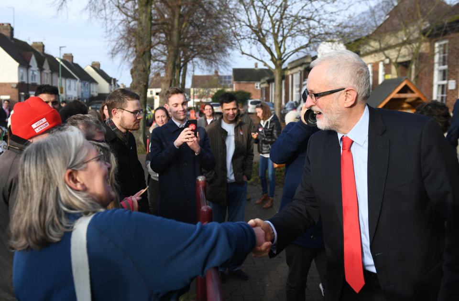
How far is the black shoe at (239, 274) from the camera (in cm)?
492.6
